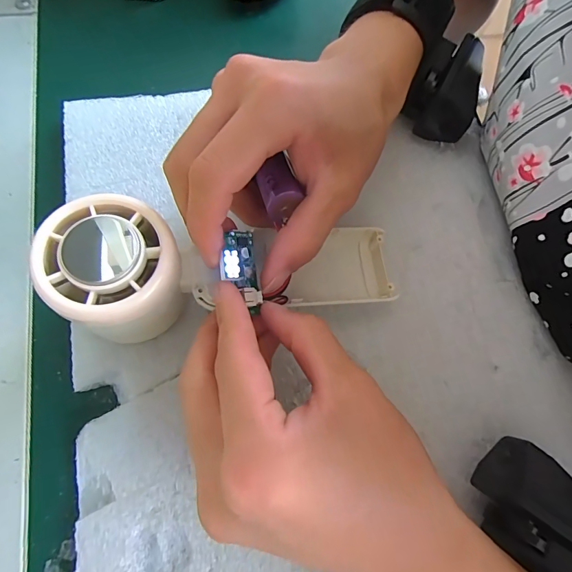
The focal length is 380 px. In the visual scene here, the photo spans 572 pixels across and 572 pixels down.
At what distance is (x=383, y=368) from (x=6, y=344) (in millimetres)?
199

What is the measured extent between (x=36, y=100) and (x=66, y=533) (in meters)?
0.255

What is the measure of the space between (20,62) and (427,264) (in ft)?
0.988

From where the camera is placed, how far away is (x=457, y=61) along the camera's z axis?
0.236 meters

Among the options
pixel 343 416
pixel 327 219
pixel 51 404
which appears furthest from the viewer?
pixel 51 404

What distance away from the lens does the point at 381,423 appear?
0.434ft

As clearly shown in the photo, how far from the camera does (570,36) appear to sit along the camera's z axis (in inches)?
6.50

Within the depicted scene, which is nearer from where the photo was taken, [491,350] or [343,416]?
[343,416]

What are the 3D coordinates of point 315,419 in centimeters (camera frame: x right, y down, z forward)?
(0.9, 4.3, 12.4)

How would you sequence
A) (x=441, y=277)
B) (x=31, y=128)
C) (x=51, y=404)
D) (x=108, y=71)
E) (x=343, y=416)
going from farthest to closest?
(x=108, y=71) → (x=31, y=128) → (x=441, y=277) → (x=51, y=404) → (x=343, y=416)

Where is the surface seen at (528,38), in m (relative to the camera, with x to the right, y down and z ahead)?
(0.112, -0.115, 0.178)

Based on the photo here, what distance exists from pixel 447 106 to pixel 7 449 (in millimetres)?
297

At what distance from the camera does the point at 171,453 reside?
0.595ft

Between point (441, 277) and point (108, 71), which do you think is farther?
point (108, 71)

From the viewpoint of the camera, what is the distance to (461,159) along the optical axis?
0.244 metres

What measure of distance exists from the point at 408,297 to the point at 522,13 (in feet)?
0.481

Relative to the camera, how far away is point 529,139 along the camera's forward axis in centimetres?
18.4

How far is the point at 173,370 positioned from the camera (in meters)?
0.194

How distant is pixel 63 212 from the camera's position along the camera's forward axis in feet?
0.520

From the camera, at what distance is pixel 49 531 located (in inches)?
6.94

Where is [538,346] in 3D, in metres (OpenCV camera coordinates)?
(0.136, 0.032, 0.207)

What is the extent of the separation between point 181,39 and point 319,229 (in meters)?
0.232
